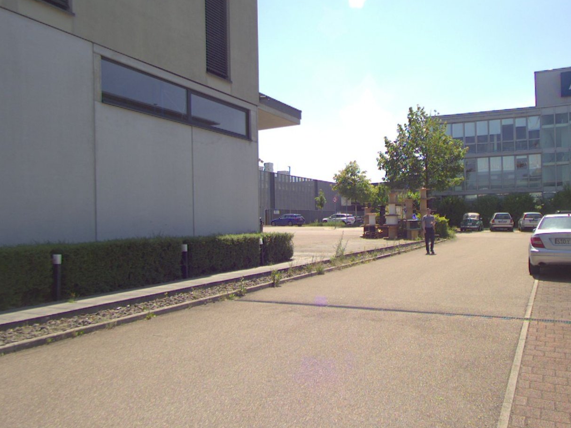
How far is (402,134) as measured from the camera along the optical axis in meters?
39.5

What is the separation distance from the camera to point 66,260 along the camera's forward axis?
8.04 metres

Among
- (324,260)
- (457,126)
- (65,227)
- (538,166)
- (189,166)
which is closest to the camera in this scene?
(65,227)

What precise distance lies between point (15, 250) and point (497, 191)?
45171 millimetres

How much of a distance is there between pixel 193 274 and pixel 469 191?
134 ft

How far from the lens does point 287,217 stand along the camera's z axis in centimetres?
5560

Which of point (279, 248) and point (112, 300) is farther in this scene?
point (279, 248)

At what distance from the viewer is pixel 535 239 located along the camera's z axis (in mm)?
10446

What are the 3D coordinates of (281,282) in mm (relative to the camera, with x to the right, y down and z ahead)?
(-77, 1519, 10681)

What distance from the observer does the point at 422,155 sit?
1526 inches

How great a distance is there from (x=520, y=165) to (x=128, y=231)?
49.0 meters

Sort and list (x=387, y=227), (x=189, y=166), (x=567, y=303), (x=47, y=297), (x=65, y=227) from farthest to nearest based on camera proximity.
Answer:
(x=387, y=227) > (x=189, y=166) > (x=65, y=227) > (x=47, y=297) > (x=567, y=303)

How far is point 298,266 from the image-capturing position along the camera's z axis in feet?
40.8

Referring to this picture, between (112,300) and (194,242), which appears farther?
(194,242)

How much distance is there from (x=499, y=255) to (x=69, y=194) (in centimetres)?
1329

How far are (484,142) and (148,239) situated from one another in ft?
144

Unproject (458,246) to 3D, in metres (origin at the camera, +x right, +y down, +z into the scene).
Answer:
(7.76, 1.42, 20.35)

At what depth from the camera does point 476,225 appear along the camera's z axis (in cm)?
3611

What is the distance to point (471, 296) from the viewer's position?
8.00m

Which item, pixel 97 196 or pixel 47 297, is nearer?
pixel 47 297

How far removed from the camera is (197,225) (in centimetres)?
1250

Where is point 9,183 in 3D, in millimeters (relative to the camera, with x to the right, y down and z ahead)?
(-4755, -504, 8495)

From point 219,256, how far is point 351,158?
132 ft
